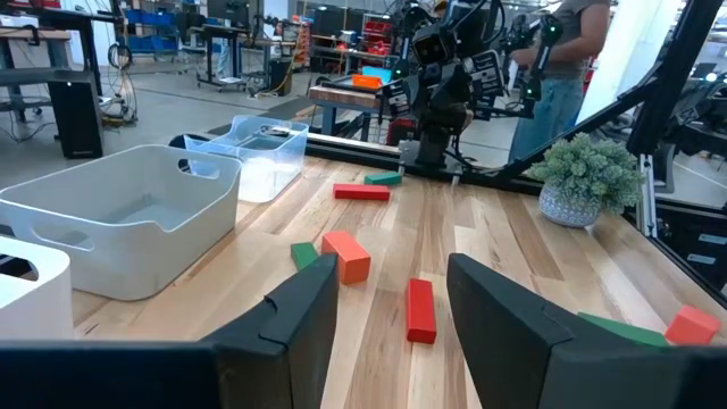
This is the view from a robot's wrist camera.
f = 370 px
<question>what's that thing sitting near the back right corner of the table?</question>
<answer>a small potted plant</answer>
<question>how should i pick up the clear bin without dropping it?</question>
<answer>hold it by the rim or handle openings and keep it level as you lift.</answer>
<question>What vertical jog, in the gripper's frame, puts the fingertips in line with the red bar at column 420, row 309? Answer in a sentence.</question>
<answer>In the wrist camera image, the vertical offset of the red bar at column 420, row 309 from the gripper's pointing line is 0.148 m down.</answer>
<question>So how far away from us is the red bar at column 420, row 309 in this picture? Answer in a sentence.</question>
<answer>The distance between the lens and the red bar at column 420, row 309 is 0.337 m.</answer>
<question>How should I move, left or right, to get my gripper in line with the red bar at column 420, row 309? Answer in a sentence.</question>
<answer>Relative to the end effector, the red bar at column 420, row 309 falls on the right.</answer>
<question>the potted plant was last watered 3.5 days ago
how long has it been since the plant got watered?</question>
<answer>it was last watered 3.5 days ago.</answer>
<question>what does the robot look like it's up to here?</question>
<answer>it looks like it's picking up coloured blocks from a wooden table, maybe to sort them into the bins.</answer>
